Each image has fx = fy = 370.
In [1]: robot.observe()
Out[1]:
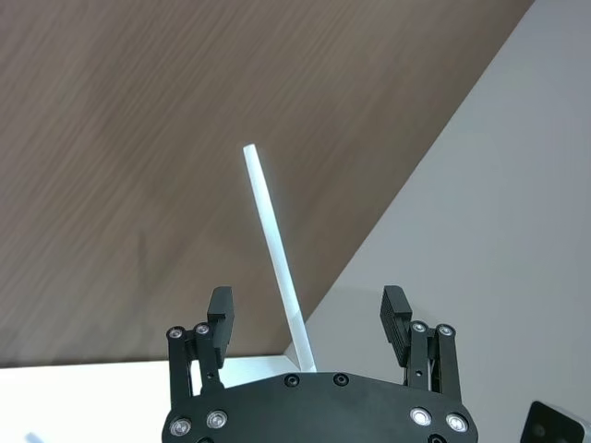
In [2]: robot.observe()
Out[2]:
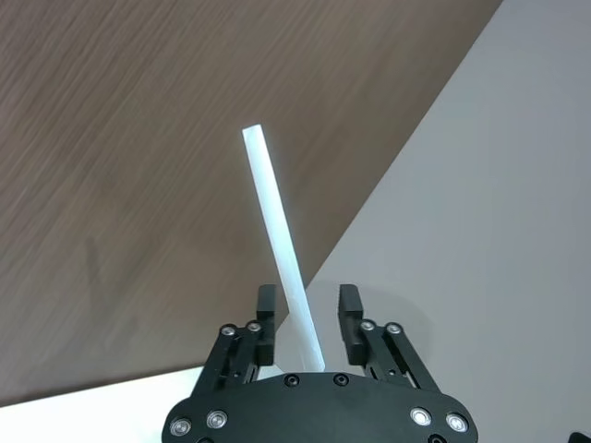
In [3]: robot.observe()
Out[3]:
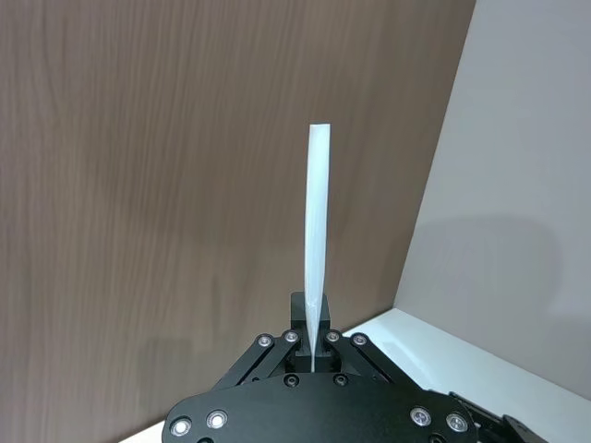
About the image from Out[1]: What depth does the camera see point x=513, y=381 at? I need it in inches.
About 21.4 inches
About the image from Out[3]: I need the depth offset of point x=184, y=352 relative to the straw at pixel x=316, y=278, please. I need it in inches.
About 8.0 inches
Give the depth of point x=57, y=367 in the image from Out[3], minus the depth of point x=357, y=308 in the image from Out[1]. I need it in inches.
-17.8 inches
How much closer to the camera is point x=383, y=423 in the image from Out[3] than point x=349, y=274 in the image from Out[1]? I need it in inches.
24.9 inches
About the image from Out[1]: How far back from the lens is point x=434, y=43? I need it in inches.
About 21.2 inches
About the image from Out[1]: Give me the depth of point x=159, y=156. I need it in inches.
About 12.7 inches
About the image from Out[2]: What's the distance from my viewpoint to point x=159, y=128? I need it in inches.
About 10.6 inches
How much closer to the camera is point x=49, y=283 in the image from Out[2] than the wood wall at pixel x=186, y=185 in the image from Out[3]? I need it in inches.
2.2 inches
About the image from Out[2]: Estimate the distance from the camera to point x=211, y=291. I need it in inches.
About 17.8 inches
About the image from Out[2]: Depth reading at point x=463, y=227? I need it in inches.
About 23.4 inches
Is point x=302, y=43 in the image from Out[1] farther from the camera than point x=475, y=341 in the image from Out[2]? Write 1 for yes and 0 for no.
0
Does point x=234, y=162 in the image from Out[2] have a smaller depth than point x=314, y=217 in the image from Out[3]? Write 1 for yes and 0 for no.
0
